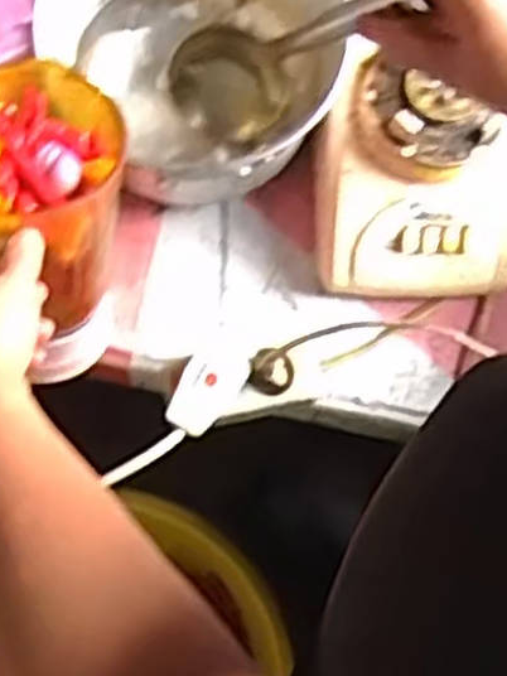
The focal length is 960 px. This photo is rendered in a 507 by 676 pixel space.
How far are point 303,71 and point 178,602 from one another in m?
0.521

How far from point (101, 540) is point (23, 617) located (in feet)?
0.157

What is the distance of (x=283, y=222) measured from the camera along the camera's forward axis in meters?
0.783

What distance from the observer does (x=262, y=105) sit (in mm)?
766

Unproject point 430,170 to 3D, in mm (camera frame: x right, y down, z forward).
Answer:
(125, -120, 713)

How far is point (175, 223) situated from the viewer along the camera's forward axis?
78.2cm

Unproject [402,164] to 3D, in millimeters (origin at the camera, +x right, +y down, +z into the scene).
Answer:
(105, -124, 711)

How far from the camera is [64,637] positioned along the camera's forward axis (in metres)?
0.326

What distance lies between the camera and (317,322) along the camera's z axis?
2.532ft

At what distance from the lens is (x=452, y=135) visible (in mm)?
690

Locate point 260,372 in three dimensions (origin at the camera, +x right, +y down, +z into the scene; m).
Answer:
(0.004, 0.026, 0.713)

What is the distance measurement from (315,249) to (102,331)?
18.4 cm

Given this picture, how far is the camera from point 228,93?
0.757 meters

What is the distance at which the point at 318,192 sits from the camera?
76.8 cm

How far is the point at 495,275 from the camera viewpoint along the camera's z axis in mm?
756

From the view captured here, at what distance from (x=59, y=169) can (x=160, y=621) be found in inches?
12.56

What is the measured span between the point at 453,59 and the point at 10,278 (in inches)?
9.97
